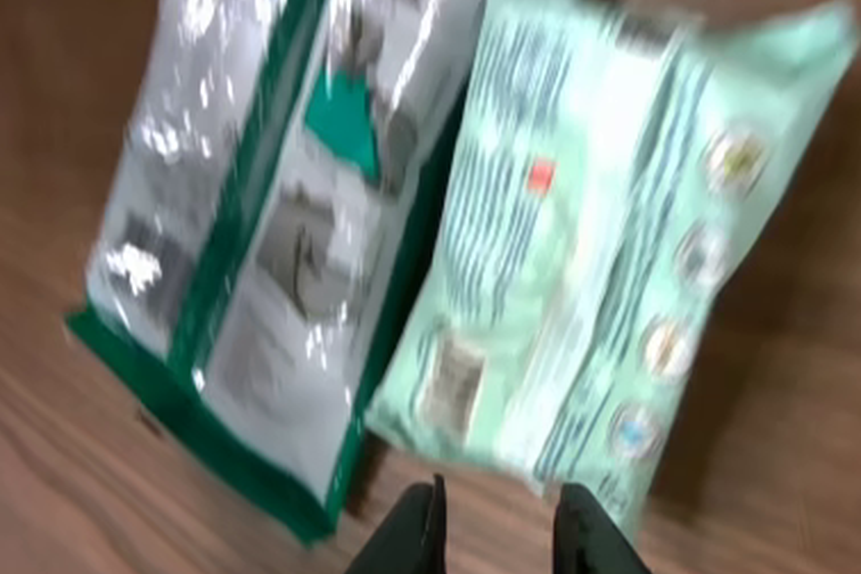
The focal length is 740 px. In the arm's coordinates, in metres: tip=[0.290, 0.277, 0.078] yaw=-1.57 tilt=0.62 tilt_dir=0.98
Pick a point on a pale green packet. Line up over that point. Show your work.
Pale green packet: pixel (638, 119)
Spot straight below the gripper: (658, 396)
Error right in the image ≈ -0.005 m
Error up in the image ≈ 0.054 m
Image right, in the arm's axes = (cos(yaw), sin(yaw)) = (cos(-1.57), sin(-1.57)) = (0.001, -1.000)
Image up, in the arm's axes = (-sin(yaw), cos(yaw)) = (1.000, 0.001)
Move = error right · image right + error up · image up = -0.005 · (0.001, -1.000) + 0.054 · (1.000, 0.001) = (0.054, 0.005) m
Target = tip + move = (0.290, 0.277) + (0.054, 0.005) = (0.344, 0.282) m
Length of the move = √(0.054² + 0.005²) = 0.054 m
Lined up to begin with (within 0.02 m)? 0.054 ≥ 0.02, so no
